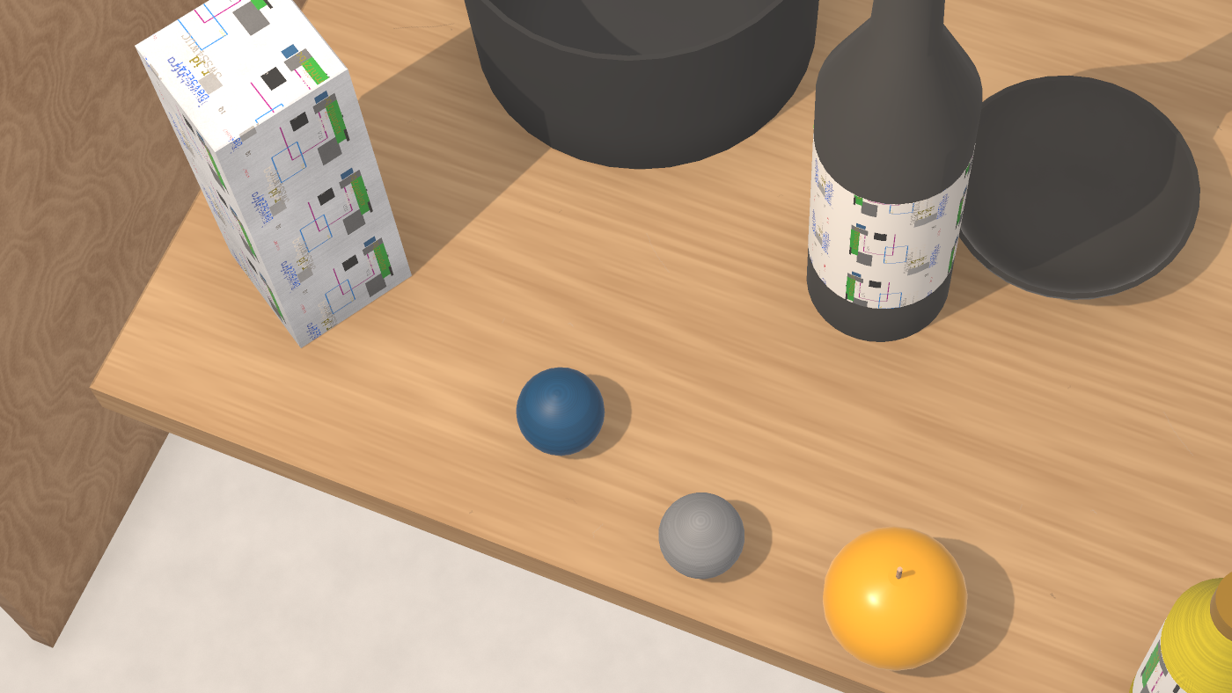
Question: depth from camera for the box at column 280, row 157
Answer in inches.
Answer: Around 40.3 inches.

Question: How far does the camera sit from pixel column 678, row 566? Answer in inches.
Answer: 42.8 inches or so.

Question: Range to the ball at column 560, row 411? Answer in inches.
Answer: About 43.5 inches from the camera.

